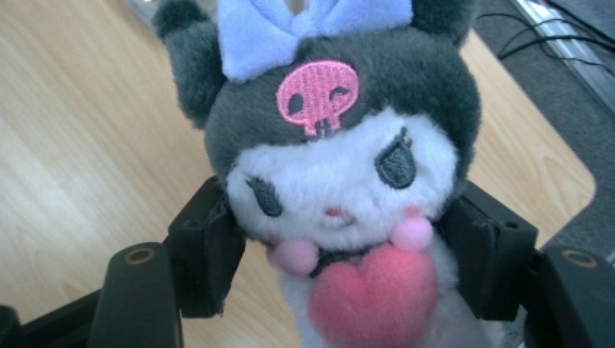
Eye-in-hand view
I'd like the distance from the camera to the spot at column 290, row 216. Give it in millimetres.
75 mm
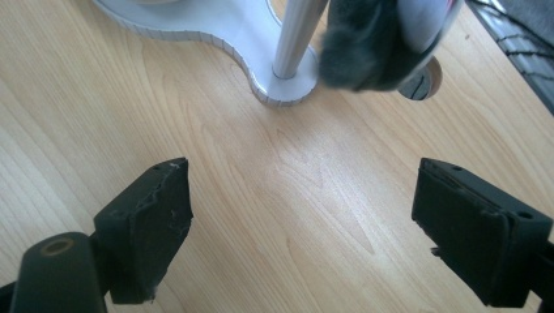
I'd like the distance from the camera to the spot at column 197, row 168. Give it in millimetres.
232 mm
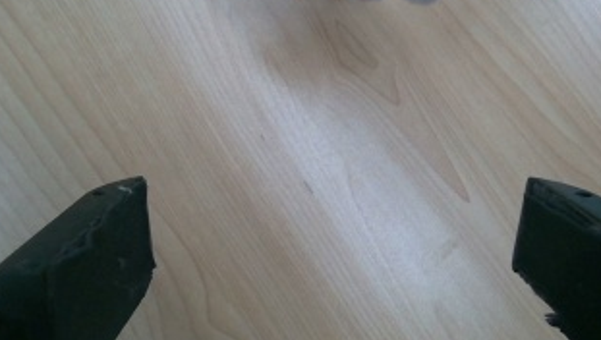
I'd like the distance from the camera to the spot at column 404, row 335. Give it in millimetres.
240 mm
